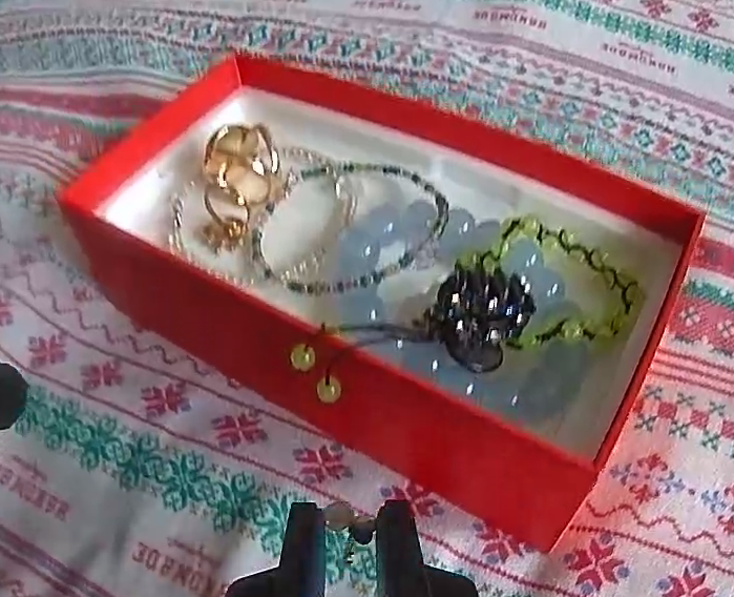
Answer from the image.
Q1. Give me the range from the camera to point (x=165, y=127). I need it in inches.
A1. 8.6 in, roughly.

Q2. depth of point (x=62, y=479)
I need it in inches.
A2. 7.3 in.

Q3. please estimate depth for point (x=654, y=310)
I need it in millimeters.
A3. 166 mm.

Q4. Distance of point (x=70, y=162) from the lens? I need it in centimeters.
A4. Roughly 27.5 cm.

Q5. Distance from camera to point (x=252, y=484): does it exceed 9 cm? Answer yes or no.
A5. yes

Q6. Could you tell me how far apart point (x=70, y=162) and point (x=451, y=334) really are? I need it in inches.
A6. It's about 8.2 in.

